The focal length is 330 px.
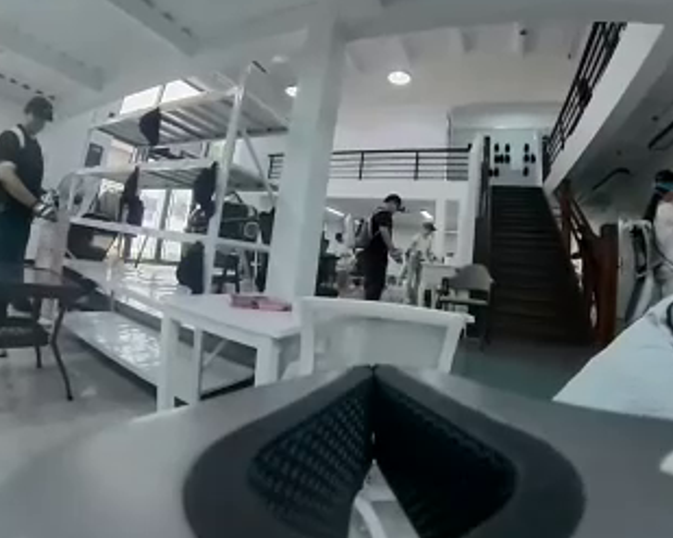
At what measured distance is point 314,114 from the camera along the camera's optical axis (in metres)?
1.916

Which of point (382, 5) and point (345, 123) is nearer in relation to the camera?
point (382, 5)

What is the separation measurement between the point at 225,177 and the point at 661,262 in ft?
10.332

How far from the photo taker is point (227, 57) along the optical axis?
2.466 meters

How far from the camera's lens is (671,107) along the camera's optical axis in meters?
2.195

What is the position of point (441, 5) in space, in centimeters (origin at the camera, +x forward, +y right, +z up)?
(159.5, 64.2, 165.7)

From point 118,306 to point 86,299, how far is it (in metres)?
0.458

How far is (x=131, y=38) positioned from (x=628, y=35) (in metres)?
4.640

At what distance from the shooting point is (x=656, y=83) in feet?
6.394

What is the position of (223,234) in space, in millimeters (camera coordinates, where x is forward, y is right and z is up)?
(1899, -667, 193)

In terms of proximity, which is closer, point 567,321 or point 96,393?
point 96,393

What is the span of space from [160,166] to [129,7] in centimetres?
153.1

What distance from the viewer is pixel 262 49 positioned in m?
2.294

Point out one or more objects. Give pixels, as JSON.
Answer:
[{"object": "staircase", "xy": [523, 253]}]

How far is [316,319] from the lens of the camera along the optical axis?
93.9 cm

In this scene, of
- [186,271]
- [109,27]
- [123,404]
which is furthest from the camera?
[109,27]

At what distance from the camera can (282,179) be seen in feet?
6.570

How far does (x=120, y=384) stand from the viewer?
6.732 feet
